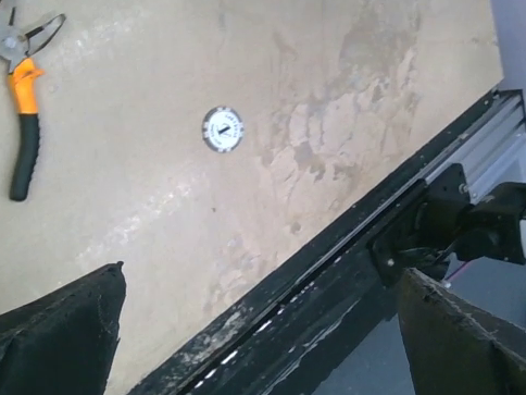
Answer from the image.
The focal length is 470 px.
Seen from the wrist camera, the small round button at x=223, y=130 is offset from the fingertips by 0.047 m left.
Measured along the approach axis, the fingertips are short of the small round button at x=223, y=130 by 0.242 m.
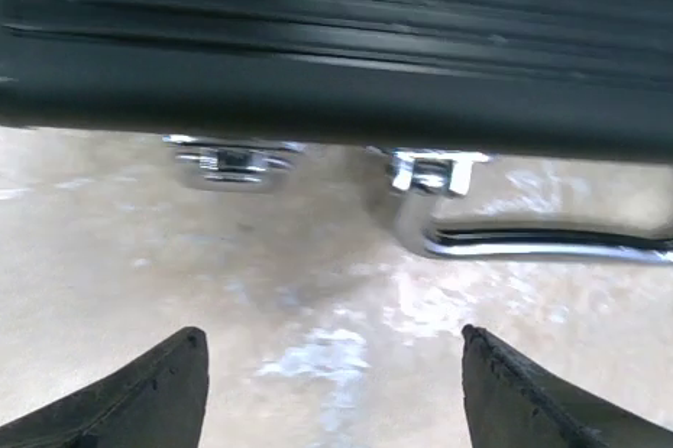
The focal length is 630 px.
Seen from the wrist camera, the chrome latch at x=225, y=159 is offset from the fingertips by 0.023 m left.
Measured along the approach axis, the fingertips are short of the chrome handle at x=572, y=236 by 0.050 m.
